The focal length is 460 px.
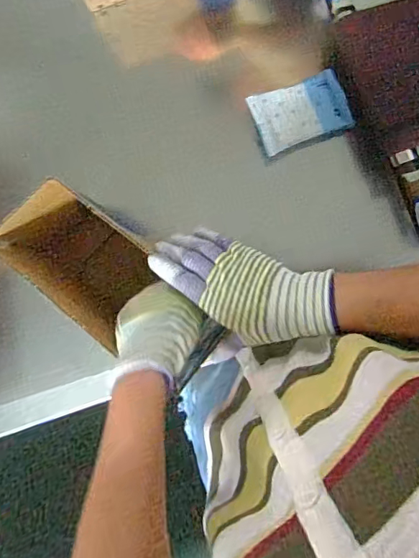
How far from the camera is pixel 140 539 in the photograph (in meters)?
0.389

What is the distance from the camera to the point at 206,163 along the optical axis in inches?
44.94

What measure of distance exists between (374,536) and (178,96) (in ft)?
3.394

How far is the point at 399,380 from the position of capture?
29.4cm

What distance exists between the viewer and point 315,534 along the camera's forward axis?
266 millimetres

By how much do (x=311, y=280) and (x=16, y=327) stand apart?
2.257ft

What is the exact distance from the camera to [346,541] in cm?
24.9

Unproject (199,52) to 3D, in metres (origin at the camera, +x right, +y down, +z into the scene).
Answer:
(-0.019, -0.435, 0.805)

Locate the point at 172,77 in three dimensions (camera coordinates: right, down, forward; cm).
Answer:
(-9.1, -50.4, 106.6)

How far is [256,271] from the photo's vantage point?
0.451 metres

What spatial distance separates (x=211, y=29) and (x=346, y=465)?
2.425 feet

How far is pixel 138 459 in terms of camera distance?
406mm

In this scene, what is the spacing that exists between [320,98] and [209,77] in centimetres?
54.4

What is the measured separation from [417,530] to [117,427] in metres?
0.247

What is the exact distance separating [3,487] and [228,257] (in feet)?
5.806

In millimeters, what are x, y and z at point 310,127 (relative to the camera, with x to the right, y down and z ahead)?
(138, -210, 587)

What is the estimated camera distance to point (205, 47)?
796mm

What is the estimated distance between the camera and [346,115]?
1.954 ft
